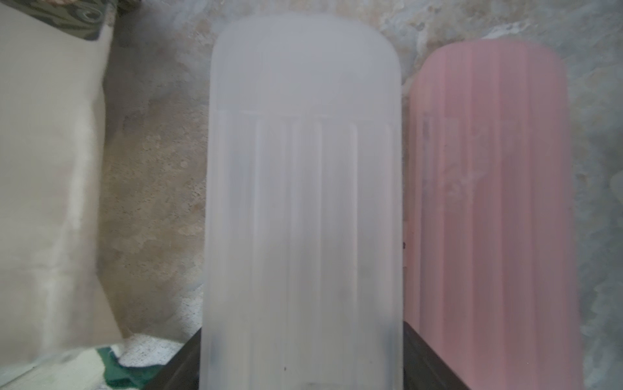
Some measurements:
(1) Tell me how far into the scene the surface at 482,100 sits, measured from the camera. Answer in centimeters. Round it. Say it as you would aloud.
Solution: Twelve centimetres
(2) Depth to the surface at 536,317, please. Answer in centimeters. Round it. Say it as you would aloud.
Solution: Eleven centimetres
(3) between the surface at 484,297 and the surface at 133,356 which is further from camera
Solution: The surface at 133,356
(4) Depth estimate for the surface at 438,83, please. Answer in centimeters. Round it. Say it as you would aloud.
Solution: Thirteen centimetres
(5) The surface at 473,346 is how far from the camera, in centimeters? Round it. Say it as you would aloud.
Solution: Eleven centimetres
